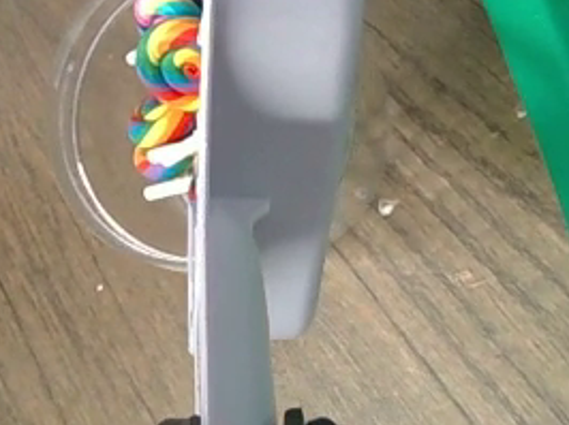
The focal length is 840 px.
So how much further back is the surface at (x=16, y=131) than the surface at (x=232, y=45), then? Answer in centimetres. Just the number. 24.0
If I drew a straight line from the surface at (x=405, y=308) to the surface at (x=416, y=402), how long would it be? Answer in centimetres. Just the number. 2.7
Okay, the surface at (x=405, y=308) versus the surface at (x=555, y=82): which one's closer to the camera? surface at (x=555, y=82)
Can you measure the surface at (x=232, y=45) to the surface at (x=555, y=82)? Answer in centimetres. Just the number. 6.1
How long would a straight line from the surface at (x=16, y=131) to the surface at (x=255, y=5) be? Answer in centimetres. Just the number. 26.7
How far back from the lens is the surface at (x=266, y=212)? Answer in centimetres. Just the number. 13.3
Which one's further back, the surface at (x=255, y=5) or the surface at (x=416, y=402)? surface at (x=416, y=402)
